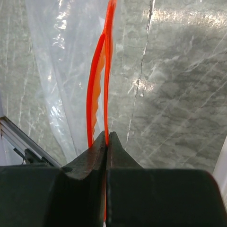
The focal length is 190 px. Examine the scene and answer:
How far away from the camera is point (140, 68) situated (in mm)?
241

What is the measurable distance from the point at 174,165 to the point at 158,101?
0.09 metres

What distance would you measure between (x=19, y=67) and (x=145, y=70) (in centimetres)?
36.2

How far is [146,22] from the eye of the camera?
0.22 metres

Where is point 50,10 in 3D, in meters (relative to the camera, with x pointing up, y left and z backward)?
(0.183, 0.112, -0.325)

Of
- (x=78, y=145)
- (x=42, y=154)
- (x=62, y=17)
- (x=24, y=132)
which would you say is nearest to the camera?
(x=62, y=17)

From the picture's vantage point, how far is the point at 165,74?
22.0cm

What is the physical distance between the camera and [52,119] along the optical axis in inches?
16.74

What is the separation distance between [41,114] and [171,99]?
339 millimetres

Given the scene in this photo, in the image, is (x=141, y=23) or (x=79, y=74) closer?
(x=141, y=23)

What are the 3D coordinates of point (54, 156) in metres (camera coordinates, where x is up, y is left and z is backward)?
(-0.109, 0.149, -0.472)

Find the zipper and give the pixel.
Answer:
(107, 71)

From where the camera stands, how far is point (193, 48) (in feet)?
0.63

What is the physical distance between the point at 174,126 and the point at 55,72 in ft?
0.83

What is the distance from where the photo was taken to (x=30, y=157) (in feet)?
1.86

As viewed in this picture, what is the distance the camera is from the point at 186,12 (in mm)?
187

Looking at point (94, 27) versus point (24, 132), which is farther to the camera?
point (24, 132)

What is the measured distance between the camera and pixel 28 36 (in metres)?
0.40
